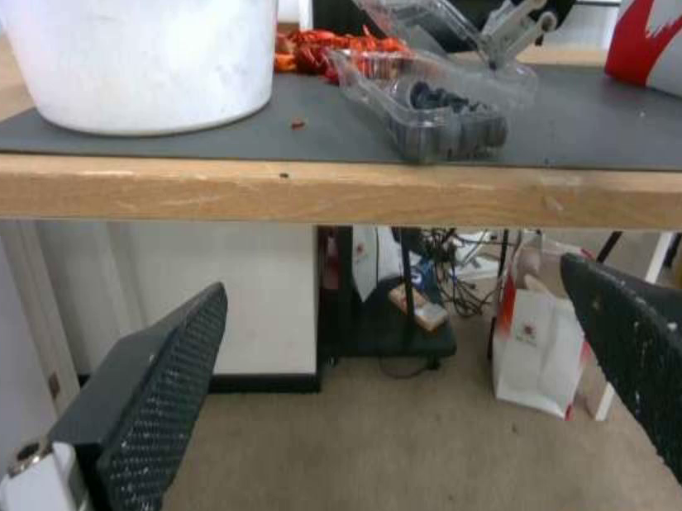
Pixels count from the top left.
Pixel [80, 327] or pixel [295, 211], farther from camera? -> pixel [80, 327]
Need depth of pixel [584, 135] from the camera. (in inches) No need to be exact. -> 13 in
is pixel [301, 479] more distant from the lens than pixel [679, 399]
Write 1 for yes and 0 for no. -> 1
